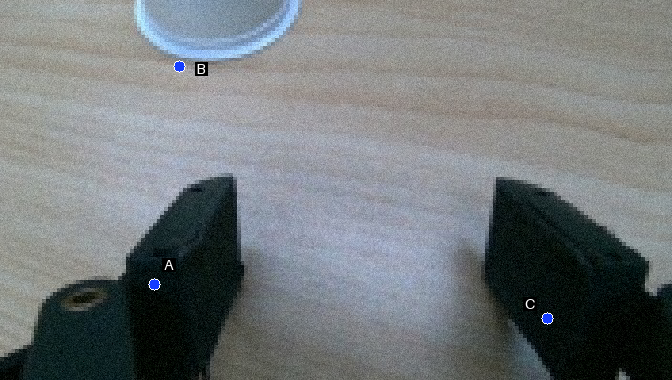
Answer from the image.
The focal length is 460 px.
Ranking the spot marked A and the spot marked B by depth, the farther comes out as the spot marked B.
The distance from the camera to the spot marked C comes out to 73 millimetres.
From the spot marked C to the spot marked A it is 60 millimetres.
